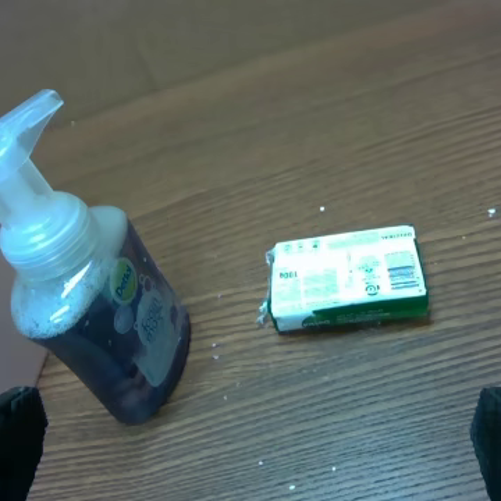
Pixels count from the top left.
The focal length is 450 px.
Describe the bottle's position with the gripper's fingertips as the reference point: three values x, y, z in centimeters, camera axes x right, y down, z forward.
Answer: (-7.0, -0.6, 11.4)
